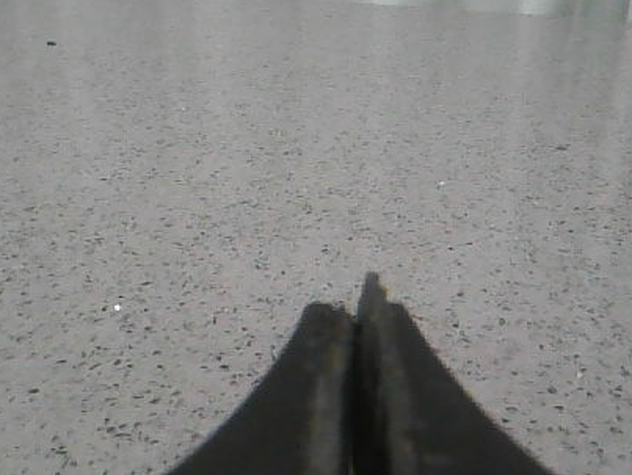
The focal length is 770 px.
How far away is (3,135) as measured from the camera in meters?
0.394

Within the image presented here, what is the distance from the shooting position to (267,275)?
11.26 inches

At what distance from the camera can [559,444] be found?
0.701 feet

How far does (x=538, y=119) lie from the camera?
445 mm

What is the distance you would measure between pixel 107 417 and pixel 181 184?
151 millimetres

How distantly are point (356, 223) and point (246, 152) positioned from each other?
90mm

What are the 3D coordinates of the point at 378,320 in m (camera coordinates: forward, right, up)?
(0.112, 0.009, -0.012)

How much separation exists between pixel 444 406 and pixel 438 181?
283mm

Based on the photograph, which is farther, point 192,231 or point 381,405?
point 192,231

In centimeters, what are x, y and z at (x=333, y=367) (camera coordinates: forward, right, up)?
(9.8, 0.2, -1.6)

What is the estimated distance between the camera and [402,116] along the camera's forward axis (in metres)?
0.442

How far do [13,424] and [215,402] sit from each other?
0.175ft

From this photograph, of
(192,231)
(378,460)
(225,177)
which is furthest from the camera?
(225,177)

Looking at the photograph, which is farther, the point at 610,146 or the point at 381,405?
the point at 610,146

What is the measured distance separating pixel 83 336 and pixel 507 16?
0.560 metres

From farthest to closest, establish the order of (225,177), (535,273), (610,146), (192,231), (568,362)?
(610,146)
(225,177)
(192,231)
(535,273)
(568,362)

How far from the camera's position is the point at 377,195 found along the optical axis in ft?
1.143

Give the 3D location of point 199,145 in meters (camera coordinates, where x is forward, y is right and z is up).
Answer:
(0.393, -0.059, 0.047)

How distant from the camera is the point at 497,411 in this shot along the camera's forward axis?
22.5 centimetres

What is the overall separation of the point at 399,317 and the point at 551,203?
0.251 metres

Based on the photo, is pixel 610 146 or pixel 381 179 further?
pixel 610 146

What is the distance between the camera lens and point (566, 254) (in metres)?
0.304

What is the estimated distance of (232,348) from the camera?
247mm
